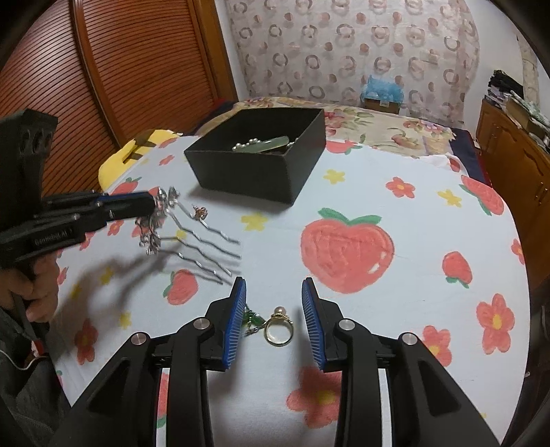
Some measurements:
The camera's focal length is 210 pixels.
Along the camera's viewing axis, the point at column 224, row 127 is 26 centimetres out.
In this photo, of the point at column 357, row 221 and the point at column 256, row 214, the one closer to the camera is the point at column 357, row 221.
The depth of the point at column 257, row 260 is 17 centimetres.
Along the camera's viewing axis, the point at column 375, row 84 is 136 centimetres out.
The point at column 367, row 284 appears at a camera distance of 14 centimetres.
In camera coordinates, the point at column 281, row 283 has a depth of 16 centimetres.
From the point at column 281, row 283 to the point at column 256, row 214 it is 8 centimetres.
The point at column 257, row 260 and the point at column 224, row 127 are 19 centimetres apart.
